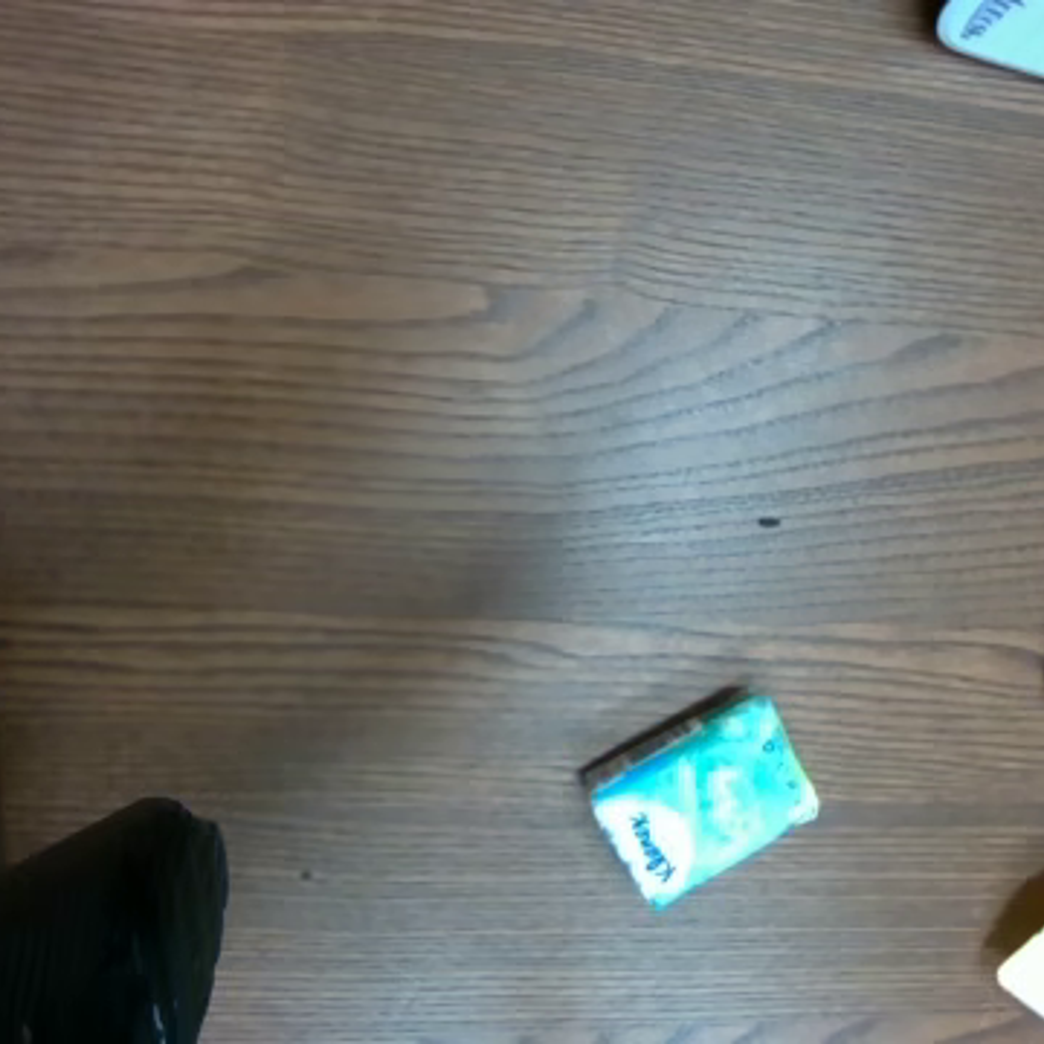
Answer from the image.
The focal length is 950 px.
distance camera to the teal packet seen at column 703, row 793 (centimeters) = 34
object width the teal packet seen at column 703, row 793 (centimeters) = 7
